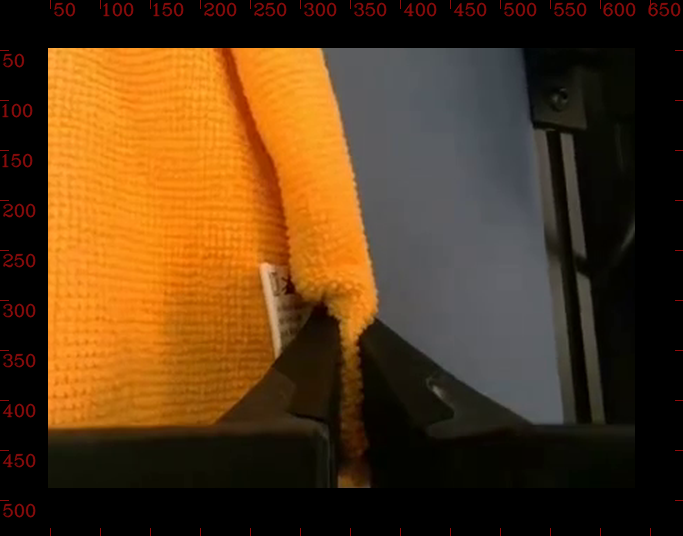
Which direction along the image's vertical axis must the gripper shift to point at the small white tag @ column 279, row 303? up
